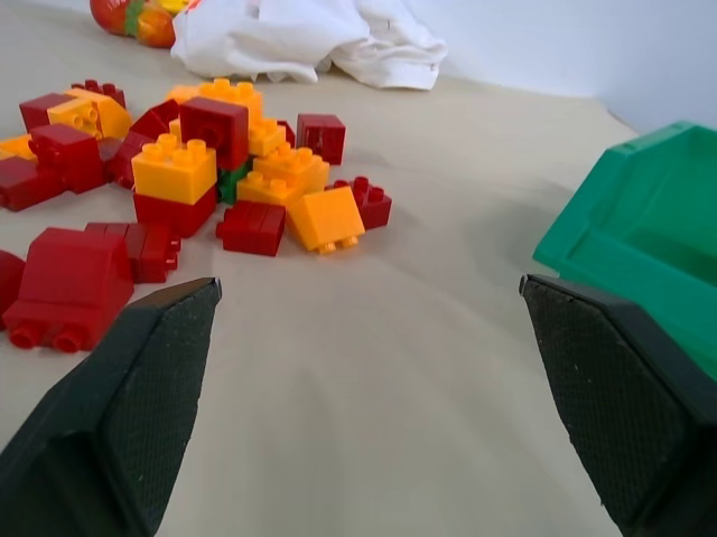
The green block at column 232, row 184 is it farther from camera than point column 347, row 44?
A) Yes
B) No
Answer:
B) No
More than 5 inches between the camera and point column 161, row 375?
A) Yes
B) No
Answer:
B) No
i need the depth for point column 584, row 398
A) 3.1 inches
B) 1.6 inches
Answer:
A) 3.1 inches
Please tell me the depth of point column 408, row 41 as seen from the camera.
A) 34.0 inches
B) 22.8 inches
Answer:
B) 22.8 inches
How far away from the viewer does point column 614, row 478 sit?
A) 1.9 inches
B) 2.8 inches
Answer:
B) 2.8 inches
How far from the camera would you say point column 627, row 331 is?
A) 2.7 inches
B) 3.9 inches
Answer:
A) 2.7 inches
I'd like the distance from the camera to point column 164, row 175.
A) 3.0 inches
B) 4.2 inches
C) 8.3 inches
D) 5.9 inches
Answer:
C) 8.3 inches
